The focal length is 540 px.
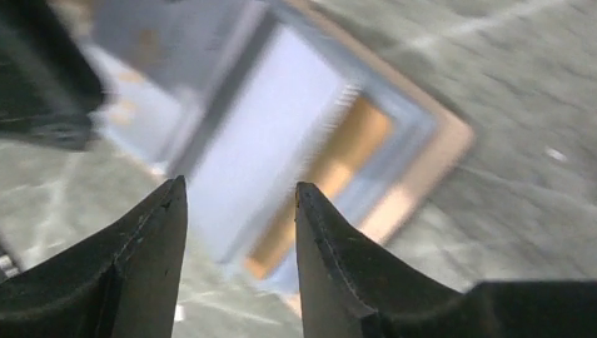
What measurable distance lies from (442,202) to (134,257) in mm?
137

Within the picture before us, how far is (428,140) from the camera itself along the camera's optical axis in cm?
19.8

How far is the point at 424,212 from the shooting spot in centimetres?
20.6

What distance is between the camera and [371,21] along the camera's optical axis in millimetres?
194

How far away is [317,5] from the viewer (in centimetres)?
20.0

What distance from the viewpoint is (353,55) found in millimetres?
200

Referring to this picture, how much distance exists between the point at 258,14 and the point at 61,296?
0.159 metres

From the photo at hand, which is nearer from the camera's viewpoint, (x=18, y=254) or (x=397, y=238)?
(x=397, y=238)

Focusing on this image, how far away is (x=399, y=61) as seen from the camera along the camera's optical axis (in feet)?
0.637

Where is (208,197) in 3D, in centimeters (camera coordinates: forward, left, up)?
(24.0, 4.0, -1.2)

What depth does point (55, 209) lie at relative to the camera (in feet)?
0.921

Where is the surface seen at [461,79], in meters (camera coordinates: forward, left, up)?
(0.188, -0.055, 0.031)

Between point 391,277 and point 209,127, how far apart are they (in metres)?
0.160

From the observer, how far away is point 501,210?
0.644 feet

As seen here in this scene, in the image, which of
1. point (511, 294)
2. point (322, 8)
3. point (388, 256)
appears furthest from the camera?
point (322, 8)

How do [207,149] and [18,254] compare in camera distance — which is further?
[18,254]

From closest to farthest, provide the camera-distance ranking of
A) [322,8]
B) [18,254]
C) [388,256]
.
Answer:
[388,256] → [322,8] → [18,254]

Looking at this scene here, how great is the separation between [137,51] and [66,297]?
183mm

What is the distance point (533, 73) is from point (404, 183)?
58 millimetres

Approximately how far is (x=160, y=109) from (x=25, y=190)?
0.349 feet

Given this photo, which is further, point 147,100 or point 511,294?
point 147,100

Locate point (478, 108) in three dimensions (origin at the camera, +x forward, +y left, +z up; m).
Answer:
(0.189, -0.061, 0.021)

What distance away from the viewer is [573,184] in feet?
0.607
